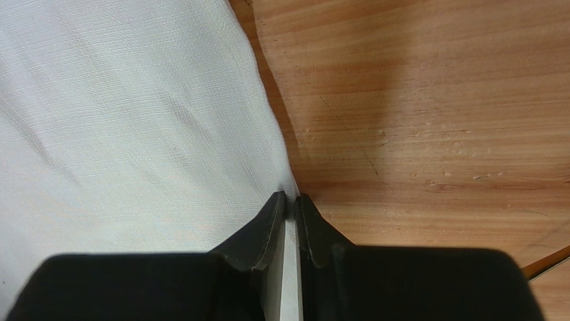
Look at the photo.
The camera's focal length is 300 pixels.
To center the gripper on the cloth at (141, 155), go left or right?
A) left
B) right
A) left
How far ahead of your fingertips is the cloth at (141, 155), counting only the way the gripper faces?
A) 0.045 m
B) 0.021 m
B) 0.021 m
